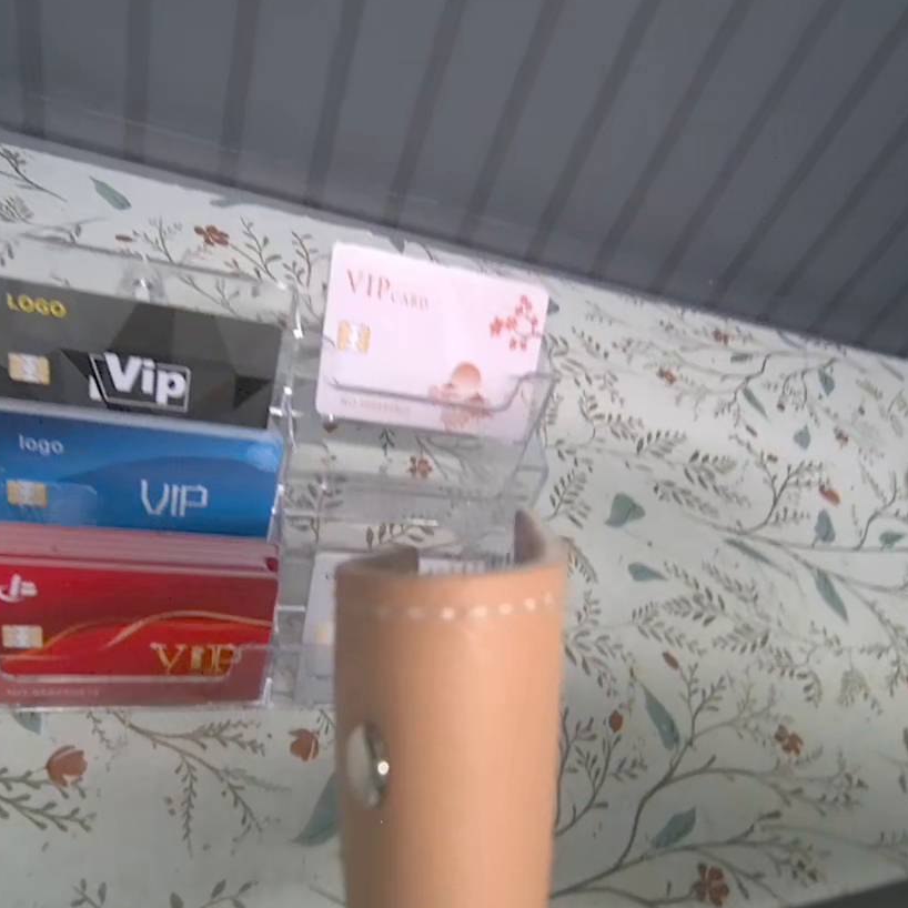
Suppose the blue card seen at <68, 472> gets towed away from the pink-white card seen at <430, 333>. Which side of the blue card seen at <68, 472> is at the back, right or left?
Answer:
right
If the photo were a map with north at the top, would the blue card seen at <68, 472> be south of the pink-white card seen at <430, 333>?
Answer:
yes
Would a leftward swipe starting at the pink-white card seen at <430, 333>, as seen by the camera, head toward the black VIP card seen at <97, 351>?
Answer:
yes
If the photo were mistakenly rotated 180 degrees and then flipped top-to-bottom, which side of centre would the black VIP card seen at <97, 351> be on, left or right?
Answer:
right
